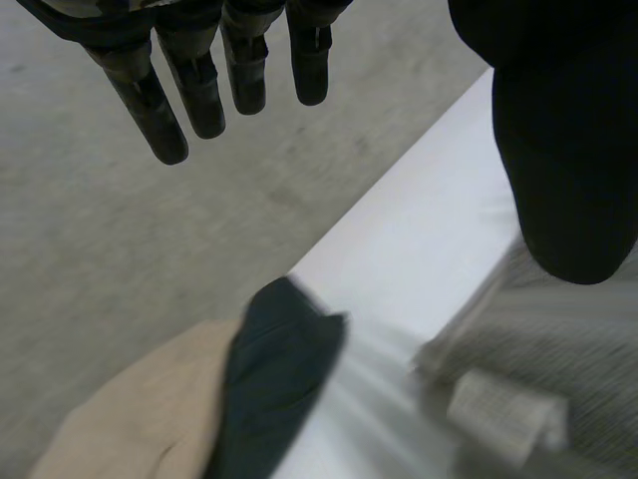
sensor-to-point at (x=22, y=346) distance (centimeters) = 56
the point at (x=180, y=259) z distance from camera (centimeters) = 63
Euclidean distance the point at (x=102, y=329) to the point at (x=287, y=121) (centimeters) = 45
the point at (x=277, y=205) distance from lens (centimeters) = 69
